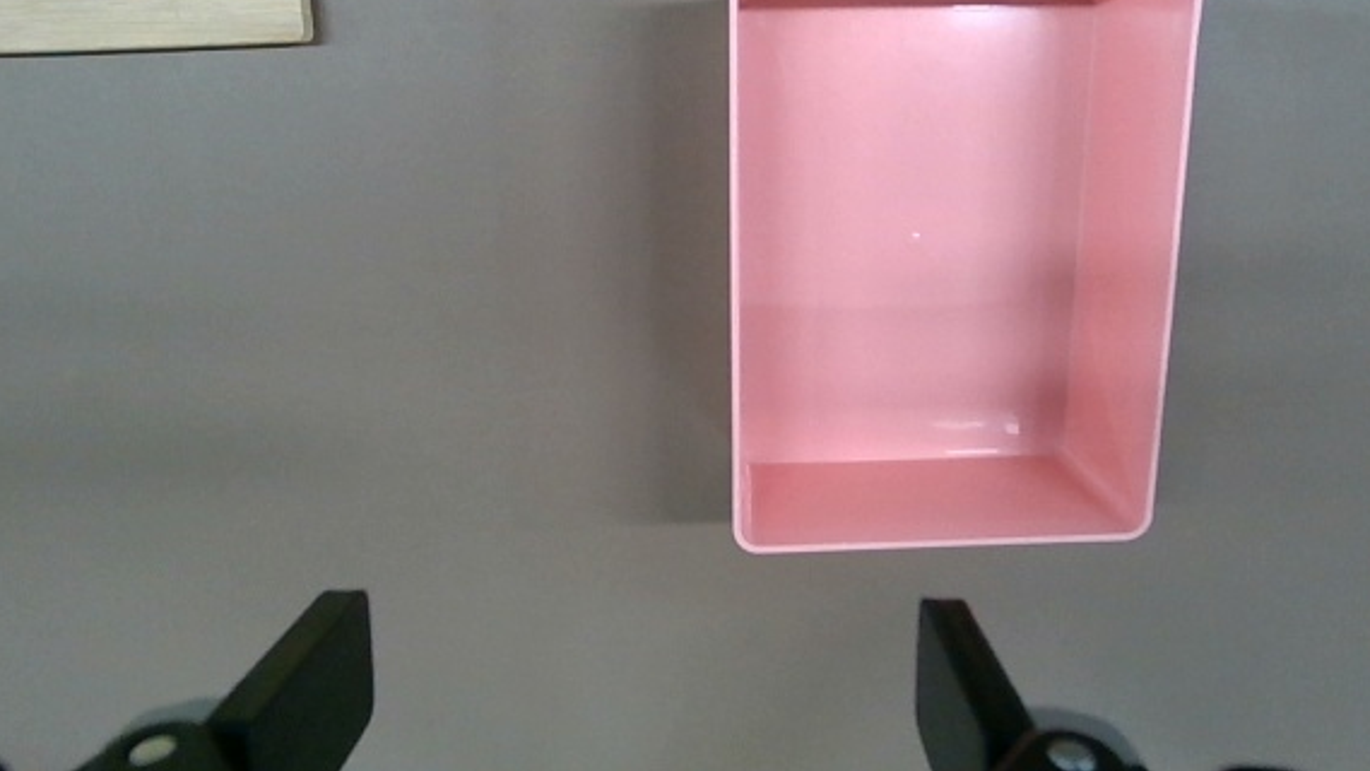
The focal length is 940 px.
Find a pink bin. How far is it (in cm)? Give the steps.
Pixel: (961, 128)
Edge pixels: (733, 254), (1176, 254)
Apparent size = 1176 - 733 = 443 px
Real size ≈ 25.5 cm
Distance from the camera = focal length * real size / apparent size = 940 * 25.5 / 443 = 54.1 cm
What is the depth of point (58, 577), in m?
0.615
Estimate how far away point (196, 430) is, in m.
0.599
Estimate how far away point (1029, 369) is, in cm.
61.5
